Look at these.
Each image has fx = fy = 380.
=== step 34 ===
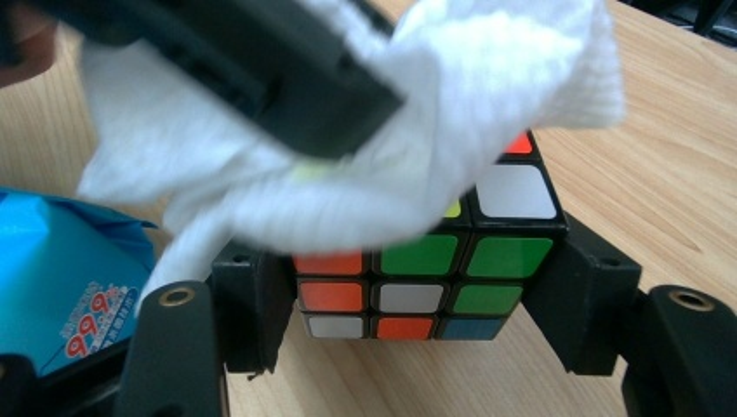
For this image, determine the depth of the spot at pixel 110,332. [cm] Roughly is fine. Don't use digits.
thirteen centimetres
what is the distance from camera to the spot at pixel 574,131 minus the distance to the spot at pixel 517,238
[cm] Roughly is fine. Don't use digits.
fifteen centimetres
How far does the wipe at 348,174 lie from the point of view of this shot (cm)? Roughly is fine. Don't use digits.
seven centimetres
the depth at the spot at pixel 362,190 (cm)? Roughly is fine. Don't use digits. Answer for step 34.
seven centimetres
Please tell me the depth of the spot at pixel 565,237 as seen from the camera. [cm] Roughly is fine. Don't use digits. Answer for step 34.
seven centimetres
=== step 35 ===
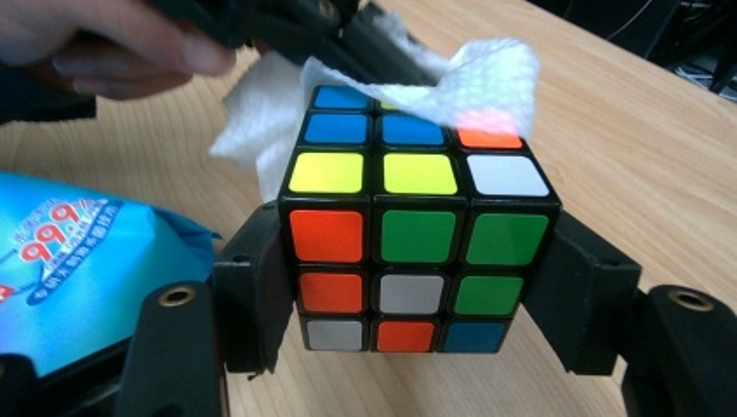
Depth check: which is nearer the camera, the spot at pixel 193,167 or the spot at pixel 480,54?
the spot at pixel 480,54
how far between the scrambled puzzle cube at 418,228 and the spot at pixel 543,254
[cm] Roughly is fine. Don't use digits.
three centimetres
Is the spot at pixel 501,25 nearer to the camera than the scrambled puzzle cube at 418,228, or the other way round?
the scrambled puzzle cube at 418,228
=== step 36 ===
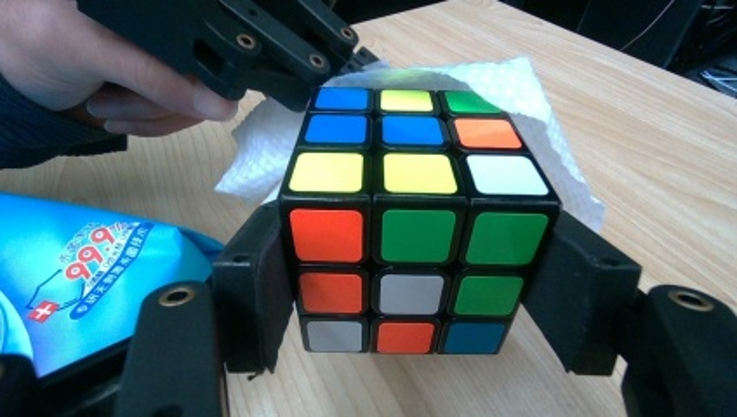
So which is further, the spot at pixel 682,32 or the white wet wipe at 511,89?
the spot at pixel 682,32
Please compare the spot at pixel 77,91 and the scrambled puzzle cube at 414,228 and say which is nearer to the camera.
the scrambled puzzle cube at 414,228
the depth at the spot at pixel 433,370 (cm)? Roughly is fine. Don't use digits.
seventeen centimetres
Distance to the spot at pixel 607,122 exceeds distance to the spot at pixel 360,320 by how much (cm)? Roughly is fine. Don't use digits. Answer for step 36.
nineteen centimetres
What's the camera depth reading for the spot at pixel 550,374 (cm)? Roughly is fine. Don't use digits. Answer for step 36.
sixteen centimetres
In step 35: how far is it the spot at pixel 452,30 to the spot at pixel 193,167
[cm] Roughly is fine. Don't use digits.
twenty-eight centimetres
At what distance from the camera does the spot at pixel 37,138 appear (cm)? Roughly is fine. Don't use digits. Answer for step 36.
sixteen centimetres
